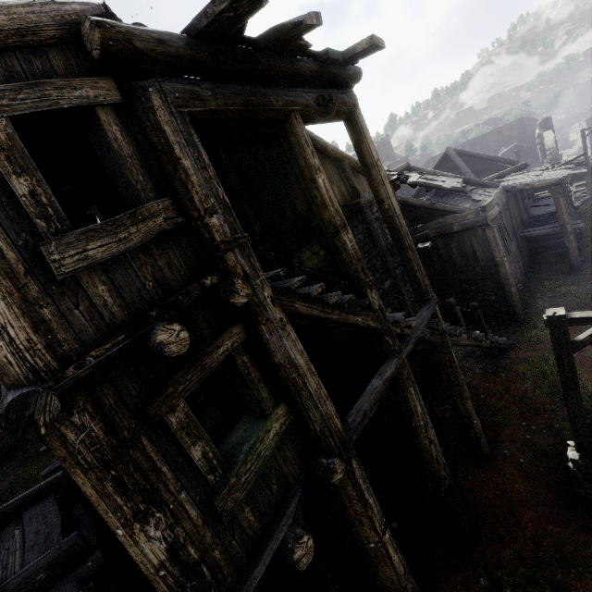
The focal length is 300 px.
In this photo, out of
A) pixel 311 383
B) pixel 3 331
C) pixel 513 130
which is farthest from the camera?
pixel 513 130

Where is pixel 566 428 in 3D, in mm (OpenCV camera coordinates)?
(7734, 3794, 8461)

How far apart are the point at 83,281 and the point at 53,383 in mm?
881

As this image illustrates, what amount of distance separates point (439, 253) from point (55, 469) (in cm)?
1630

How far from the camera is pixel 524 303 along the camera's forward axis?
14.6 metres

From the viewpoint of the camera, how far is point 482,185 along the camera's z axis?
53.4ft

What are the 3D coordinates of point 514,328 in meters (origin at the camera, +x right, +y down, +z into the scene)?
(9.73, 1.46, 13.17)

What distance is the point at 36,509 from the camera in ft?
15.5

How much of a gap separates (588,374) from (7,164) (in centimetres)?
1461

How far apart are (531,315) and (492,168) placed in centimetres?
1514

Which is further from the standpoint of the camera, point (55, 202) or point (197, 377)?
point (197, 377)

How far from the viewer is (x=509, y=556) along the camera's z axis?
6.32 m

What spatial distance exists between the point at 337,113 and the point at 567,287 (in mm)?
15528

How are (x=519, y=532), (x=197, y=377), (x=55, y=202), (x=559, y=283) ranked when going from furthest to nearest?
(x=559, y=283), (x=519, y=532), (x=197, y=377), (x=55, y=202)

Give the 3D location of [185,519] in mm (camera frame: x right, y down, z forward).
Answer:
(-1074, 2171, 2877)

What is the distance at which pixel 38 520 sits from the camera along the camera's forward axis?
14.6 feet

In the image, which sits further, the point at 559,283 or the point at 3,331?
the point at 559,283

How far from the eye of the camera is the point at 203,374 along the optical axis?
10.4 ft

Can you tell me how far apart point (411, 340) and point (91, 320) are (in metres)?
5.62

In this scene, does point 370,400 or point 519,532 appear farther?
point 519,532

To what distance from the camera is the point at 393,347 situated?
5727mm

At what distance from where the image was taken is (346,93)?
5895mm

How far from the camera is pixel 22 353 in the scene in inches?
88.0
